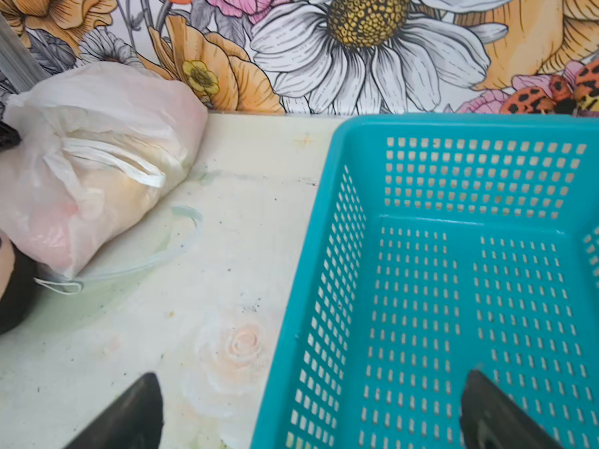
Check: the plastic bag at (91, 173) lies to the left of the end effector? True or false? True.
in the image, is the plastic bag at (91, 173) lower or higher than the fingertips Higher.
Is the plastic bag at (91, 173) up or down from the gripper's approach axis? down
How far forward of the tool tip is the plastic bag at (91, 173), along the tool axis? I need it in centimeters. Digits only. 27.1
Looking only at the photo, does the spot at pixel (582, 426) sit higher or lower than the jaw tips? Lower.
